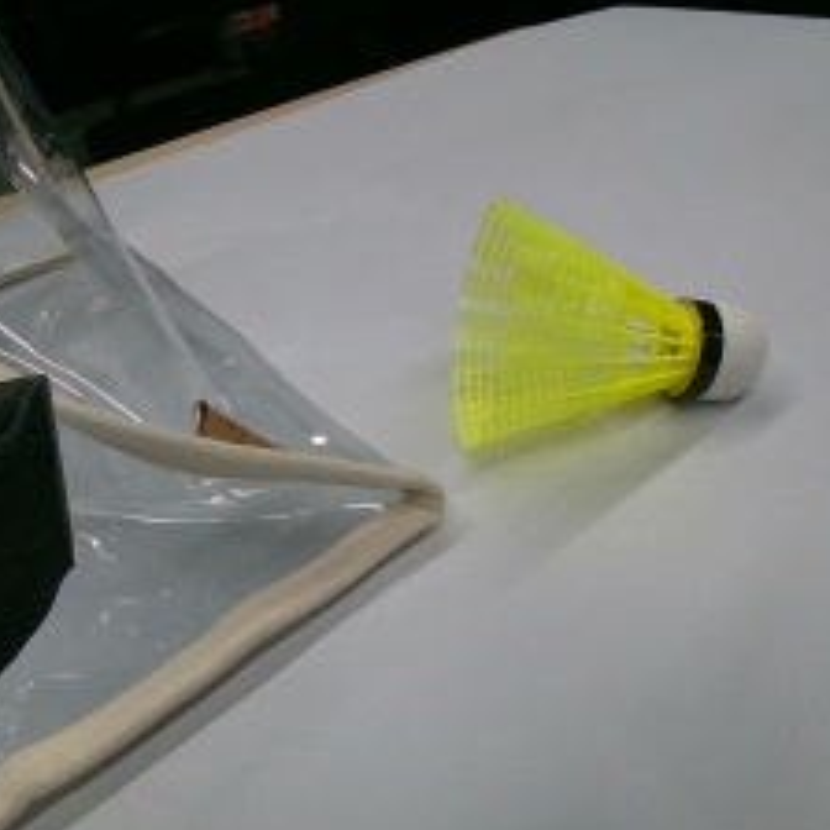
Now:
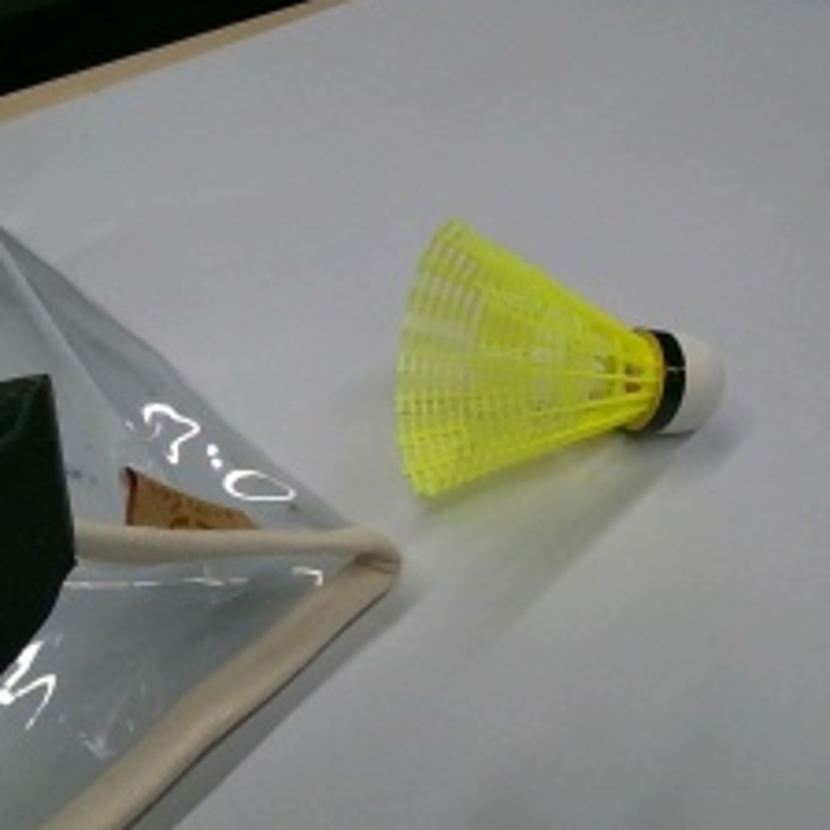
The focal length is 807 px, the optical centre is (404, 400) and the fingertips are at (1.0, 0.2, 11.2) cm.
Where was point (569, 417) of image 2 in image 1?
[607, 375]
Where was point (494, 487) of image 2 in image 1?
[542, 446]
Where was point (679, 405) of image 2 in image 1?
[718, 368]
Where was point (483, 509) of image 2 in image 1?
[529, 465]
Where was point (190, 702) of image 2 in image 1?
[248, 606]
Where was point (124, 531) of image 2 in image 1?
[191, 440]
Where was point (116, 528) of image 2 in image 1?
[186, 436]
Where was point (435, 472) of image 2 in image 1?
[478, 423]
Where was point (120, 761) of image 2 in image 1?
[180, 653]
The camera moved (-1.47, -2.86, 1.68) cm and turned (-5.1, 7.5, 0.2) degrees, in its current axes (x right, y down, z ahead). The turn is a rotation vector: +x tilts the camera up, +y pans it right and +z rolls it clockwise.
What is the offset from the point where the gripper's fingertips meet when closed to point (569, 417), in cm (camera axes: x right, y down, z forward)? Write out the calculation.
Same point in image 1: (607, 375)
Lens distortion: small
With the camera's turn undone = (607, 375) rotated by (5.1, -7.5, -0.2) degrees = (498, 304)
Parallax in y = 304 - 417 = -113 px
Pixels from centre = 304 - 400 = -96 px
Depth = (focal length * move down - pixels from centre * move ahead) / parallax = (807 * (-2.86) - (-96) * 1.68) / (-113) = (-2308.02 - (-161.28)) / (-113) = -2146.74 / (-113) = 19.0 cm
Right of the camera = (x - centre x) * depth / focal length = (569 - 404) * 19.0 / 807 = 3.9 cm
Down from the camera = (y - centre y) * depth / focal length = (417 - 400) * 19.0 / 807 = 0.4 cm
Offset = (right, down, depth) - fingertips = (3.9, 0.4, 19.0) - (1.0, 0.2, 11.2) = (2.9, 0.2, 7.8) cm
Is that point where the fingertips would close? no
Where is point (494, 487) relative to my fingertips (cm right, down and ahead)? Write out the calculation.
Same point in image 1: (542, 446)
Lens distortion: small
With the camera's turn undone = (542, 446) rotated by (5.1, -7.5, -0.2) degrees = (435, 374)
Parallax in y = 374 - 487 = -113 px
Pixels from centre = 374 - 400 = -26 px
Depth = (focal length * move down - pixels from centre * move ahead) / parallax = (807 * (-2.86) - (-26) * 1.68) / (-113) = (-2308.02 - (-43.68)) / (-113) = -2264.34 / (-113) = 20.0 cm
Right of the camera = (x - centre x) * depth / focal length = (494 - 404) * 20.0 / 807 = 2.2 cm
Down from the camera = (y - centre y) * depth / focal length = (487 - 400) * 20.0 / 807 = 2.2 cm
Offset = (right, down, depth) - fingertips = (2.2, 2.2, 20.0) - (1.0, 0.2, 11.2) = (1.2, 2.0, 8.8) cm
Is that point where the fingertips would close? no
